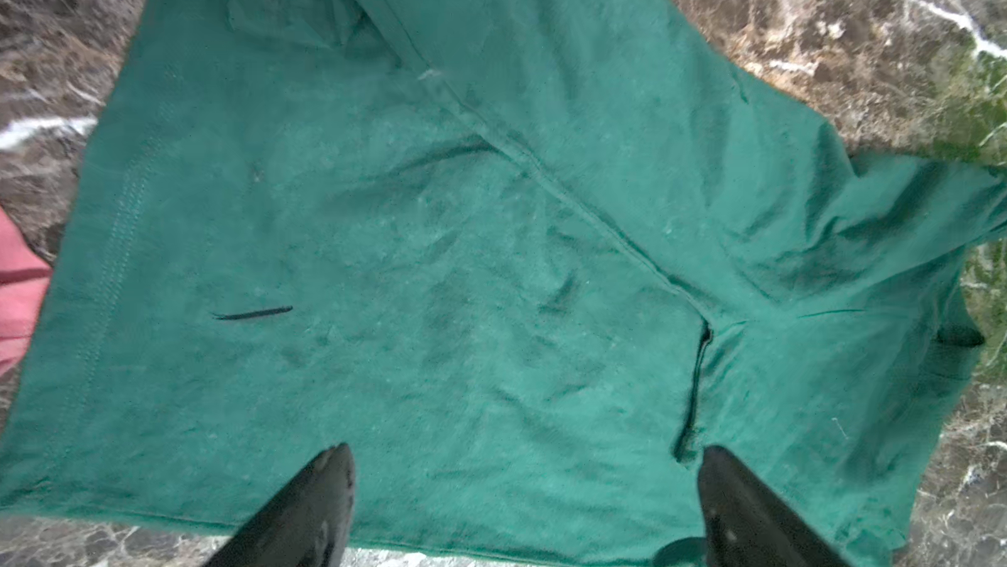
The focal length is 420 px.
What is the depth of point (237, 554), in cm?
6.5
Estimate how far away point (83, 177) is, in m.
0.185
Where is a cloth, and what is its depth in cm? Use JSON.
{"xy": [553, 261], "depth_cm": 25.2}
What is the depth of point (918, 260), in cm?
31.1
